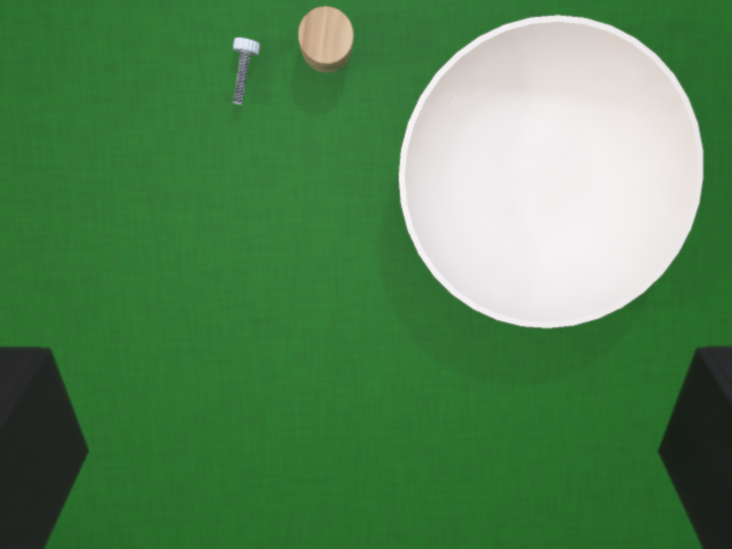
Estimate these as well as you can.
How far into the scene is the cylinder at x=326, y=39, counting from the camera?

34.9 centimeters

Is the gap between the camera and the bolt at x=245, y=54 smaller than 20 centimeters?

No

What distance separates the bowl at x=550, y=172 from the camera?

38.8 centimeters

